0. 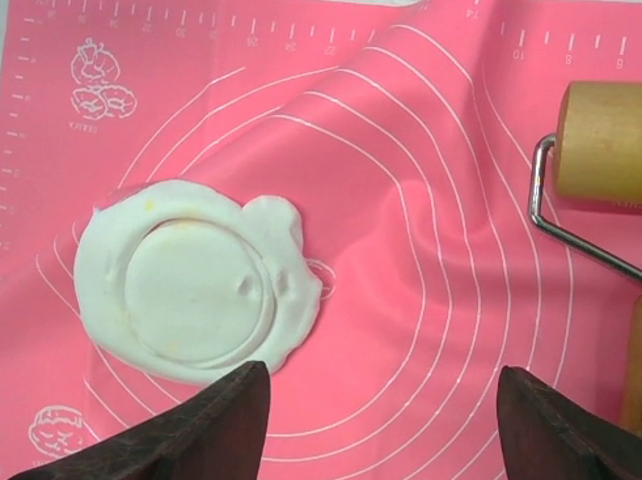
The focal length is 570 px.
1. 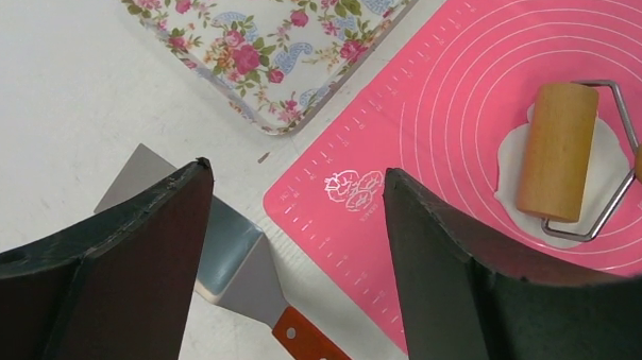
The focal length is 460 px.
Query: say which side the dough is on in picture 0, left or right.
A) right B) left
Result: B)
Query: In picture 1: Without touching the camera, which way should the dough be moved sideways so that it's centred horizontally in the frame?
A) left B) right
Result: A)
